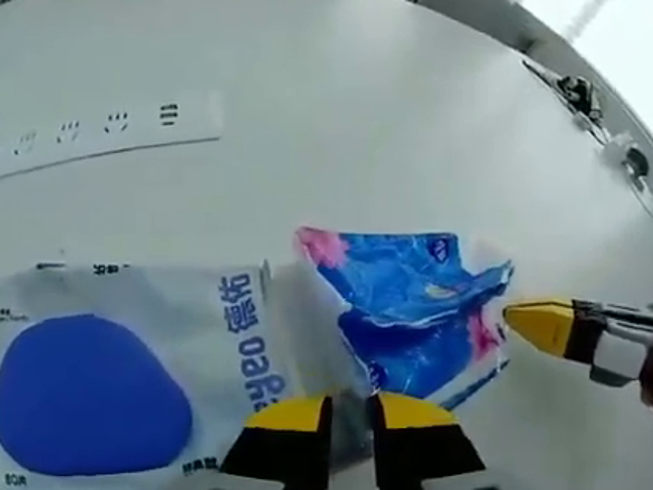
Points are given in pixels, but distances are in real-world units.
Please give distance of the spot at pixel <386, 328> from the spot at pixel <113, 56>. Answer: 34.6 cm
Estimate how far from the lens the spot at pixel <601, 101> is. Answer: 85.4 cm
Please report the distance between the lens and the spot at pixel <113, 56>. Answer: 23.4 cm
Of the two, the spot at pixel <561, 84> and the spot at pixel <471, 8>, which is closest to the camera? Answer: The spot at pixel <561, 84>
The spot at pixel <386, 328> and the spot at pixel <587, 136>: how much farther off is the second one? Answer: 53.9 cm
